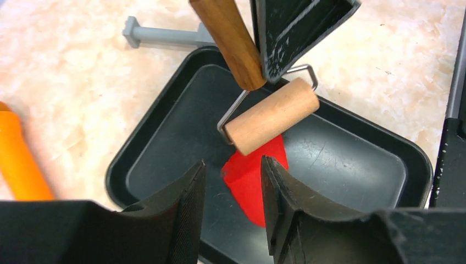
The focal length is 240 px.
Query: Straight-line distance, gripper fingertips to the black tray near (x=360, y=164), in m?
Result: 0.222 m.
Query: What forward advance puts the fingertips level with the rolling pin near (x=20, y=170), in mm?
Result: Roughly 64 mm.
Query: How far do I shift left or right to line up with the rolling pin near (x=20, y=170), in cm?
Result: About 25.8 cm left.
